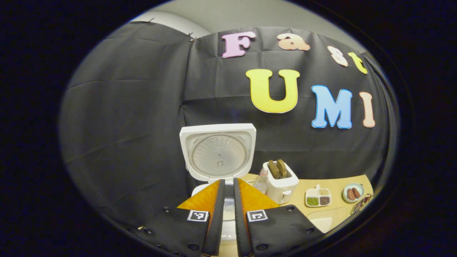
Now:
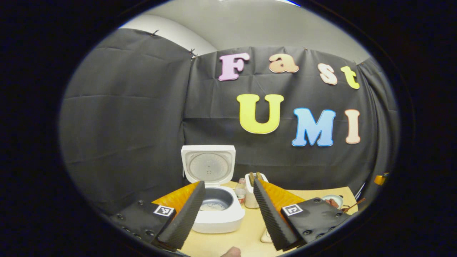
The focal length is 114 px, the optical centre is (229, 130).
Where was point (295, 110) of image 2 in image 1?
[313, 87]
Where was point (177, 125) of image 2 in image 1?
[176, 108]
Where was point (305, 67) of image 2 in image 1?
[316, 47]
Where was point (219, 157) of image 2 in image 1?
[234, 140]
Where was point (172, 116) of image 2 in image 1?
[170, 99]
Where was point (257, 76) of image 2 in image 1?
[267, 52]
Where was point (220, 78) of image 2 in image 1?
[224, 56]
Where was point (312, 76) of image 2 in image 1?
[324, 56]
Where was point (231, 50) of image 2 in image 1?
[234, 30]
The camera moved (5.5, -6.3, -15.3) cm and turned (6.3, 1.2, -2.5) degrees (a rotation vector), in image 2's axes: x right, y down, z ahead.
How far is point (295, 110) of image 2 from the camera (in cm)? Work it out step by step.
Same point in image 1: (313, 87)
Lens distortion: too large to triangulate
Depth ≈ 75.7 cm
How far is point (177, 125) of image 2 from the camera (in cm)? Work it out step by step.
Same point in image 1: (176, 108)
Lens distortion: too large to triangulate
Depth ≈ 102.8 cm
